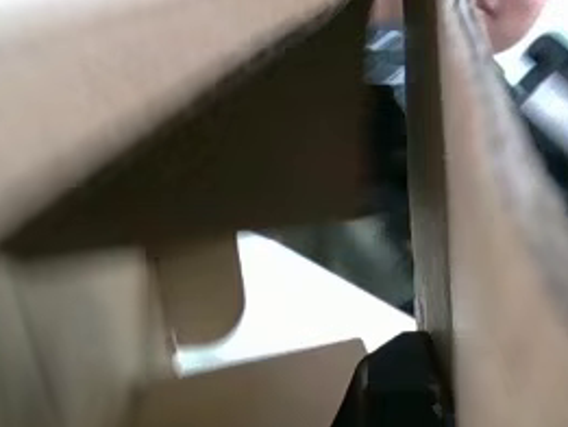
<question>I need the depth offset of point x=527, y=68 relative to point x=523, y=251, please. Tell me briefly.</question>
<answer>It's 11.6 cm farther away.</answer>
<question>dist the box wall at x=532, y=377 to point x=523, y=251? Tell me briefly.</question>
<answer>Looks like 1.0 cm.</answer>
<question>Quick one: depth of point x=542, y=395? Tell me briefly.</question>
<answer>That's 5.6 cm.</answer>
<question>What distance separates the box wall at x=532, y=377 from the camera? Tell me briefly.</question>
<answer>The depth is 5.8 cm.</answer>
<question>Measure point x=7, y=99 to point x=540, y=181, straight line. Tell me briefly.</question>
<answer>Close to 4.7 cm.</answer>
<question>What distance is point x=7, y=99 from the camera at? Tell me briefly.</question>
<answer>The camera is 7.8 cm from point x=7, y=99.</answer>
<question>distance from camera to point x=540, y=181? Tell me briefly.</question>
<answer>6.9 cm.</answer>
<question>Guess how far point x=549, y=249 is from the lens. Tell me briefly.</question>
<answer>The camera is 6.2 cm from point x=549, y=249.</answer>
